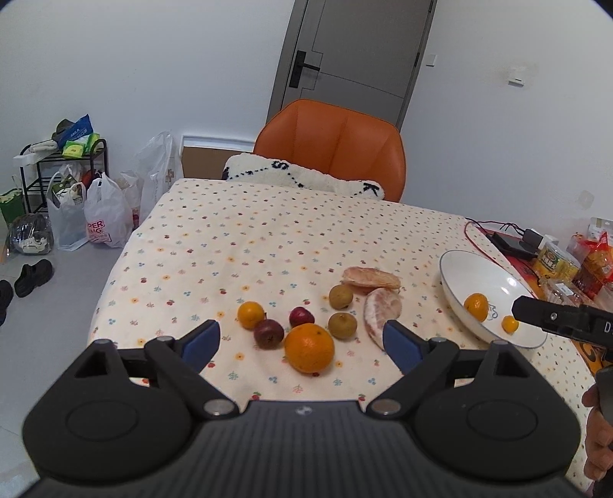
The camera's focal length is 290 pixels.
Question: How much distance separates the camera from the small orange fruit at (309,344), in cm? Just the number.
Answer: 22.0

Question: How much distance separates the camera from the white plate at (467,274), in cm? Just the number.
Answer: 40.3

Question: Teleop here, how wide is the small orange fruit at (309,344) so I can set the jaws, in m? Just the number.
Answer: 0.042

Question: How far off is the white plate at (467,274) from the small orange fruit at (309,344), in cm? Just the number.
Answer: 31.8

